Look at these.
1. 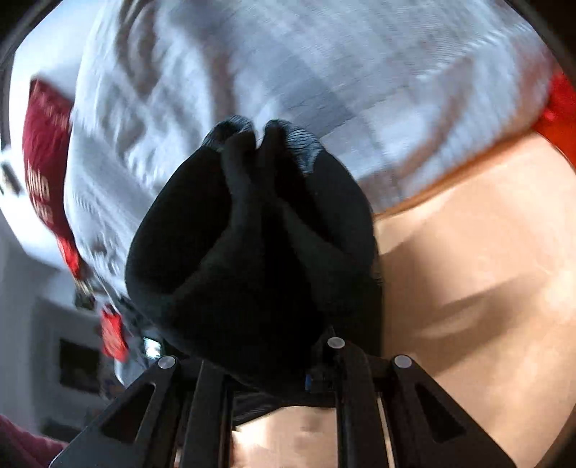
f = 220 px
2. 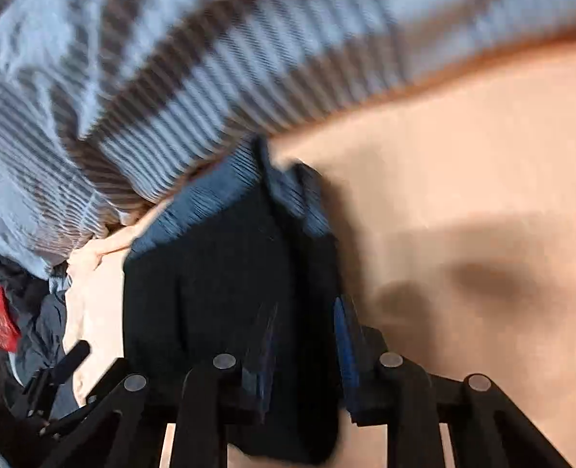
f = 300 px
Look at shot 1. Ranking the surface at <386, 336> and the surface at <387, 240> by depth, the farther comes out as the surface at <387, 240>.
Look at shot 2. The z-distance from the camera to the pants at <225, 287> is 7.4 inches.
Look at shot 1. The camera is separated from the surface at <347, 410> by 1.8 inches.
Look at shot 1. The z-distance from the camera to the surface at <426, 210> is 7.6 inches.
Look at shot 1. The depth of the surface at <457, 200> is 6.5 inches.
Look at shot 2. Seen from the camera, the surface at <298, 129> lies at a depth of 9.6 inches.
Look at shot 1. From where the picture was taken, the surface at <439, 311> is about 6.1 inches away.
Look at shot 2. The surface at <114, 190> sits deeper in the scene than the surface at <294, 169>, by 3.4 inches.
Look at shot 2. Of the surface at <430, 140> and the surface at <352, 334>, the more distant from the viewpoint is the surface at <430, 140>.
